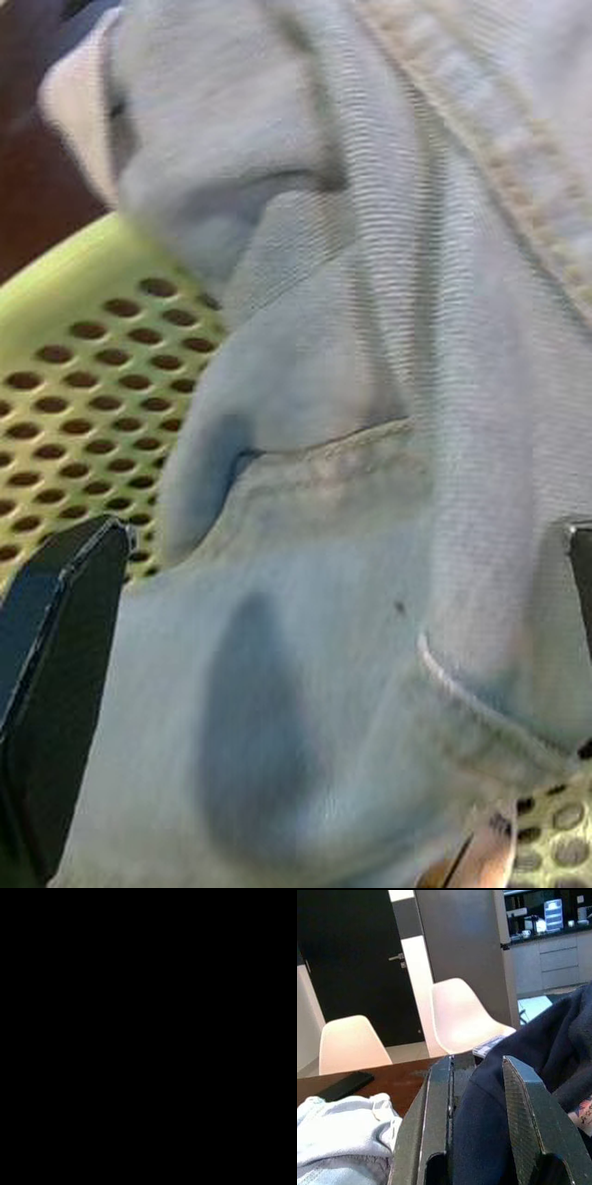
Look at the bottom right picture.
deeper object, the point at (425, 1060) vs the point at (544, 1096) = point at (425, 1060)
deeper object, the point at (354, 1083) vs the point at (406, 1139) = point at (354, 1083)
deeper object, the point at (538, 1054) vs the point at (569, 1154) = point at (538, 1054)
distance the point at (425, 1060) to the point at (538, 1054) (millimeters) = 549
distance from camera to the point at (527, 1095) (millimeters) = 82
